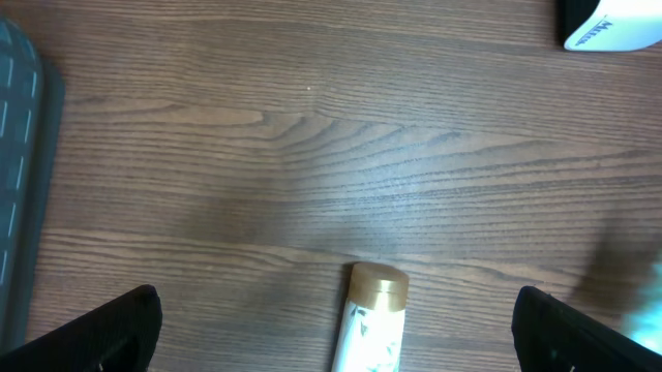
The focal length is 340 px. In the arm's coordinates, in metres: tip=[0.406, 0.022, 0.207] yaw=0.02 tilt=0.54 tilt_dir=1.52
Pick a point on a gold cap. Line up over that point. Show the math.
Gold cap: at (378, 282)
Spot straight below the gripper: (320, 243)
Gap right in the image ≈ 0.044 m
Gap up in the image ≈ -0.026 m
Image right, in the arm's axes = (cos(yaw), sin(yaw)) = (cos(0.02), sin(0.02)) = (1.000, 0.020)
Image up, in the arm's axes = (-sin(yaw), cos(yaw)) = (-0.020, 1.000)
Move = gap right × image right + gap up × image up = 0.044 × (1.000, 0.020) + (-0.026) × (-0.020, 1.000) = (0.045, -0.025) m
Target = tip + move = (0.406, 0.022) + (0.045, -0.025) = (0.451, -0.003) m
Distance to move = √(0.045² + (-0.025)²) = 0.051 m
Lined up to begin with (within 0.02 m)? 0.051 ≥ 0.02, so no
